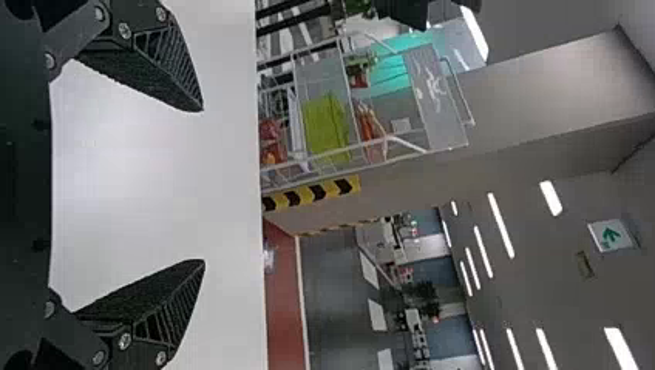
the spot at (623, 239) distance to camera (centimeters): 253.5
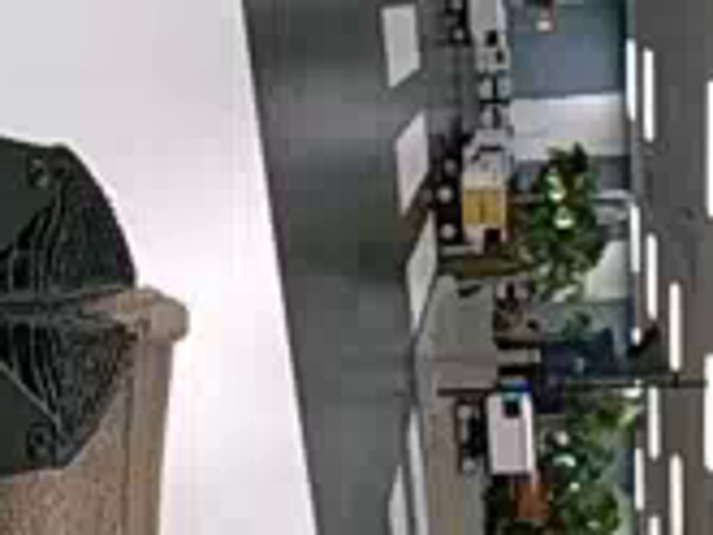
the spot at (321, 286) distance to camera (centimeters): 439.5
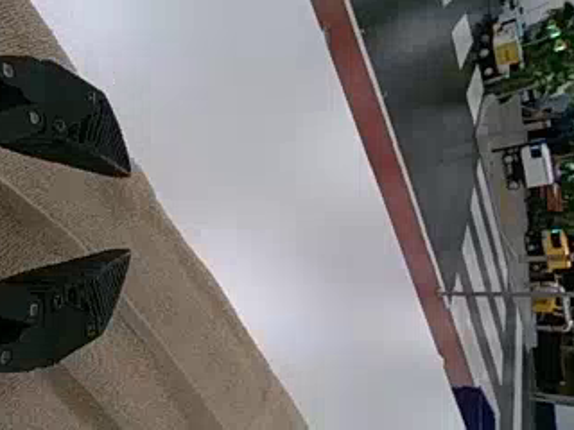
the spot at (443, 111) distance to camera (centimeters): 475.4
